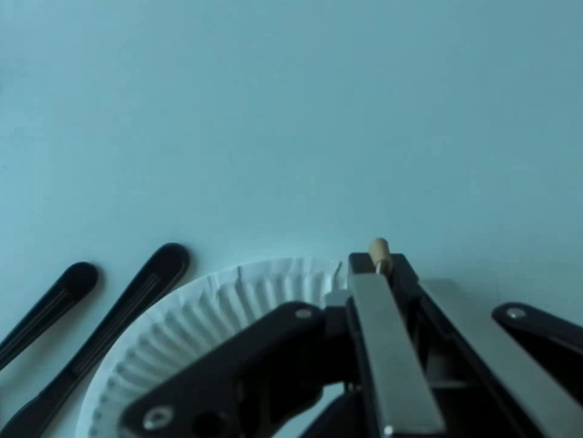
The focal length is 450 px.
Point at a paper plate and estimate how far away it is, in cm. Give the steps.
Position in the image: (205, 312)
Edge pixels: (82, 404), (311, 258)
Size in the image = √((311 − 82)² + (404 − 258)²) = 272 px
Actual size ≈ 12.9 cm
Depth = focal length × actual size ÷ size in the image = 450 × 12.9 ÷ 272 = 21.3 cm
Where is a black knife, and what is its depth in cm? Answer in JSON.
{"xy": [164, 268], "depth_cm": 22.3}
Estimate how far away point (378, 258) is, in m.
0.157
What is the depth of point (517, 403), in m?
0.081
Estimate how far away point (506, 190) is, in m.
0.202
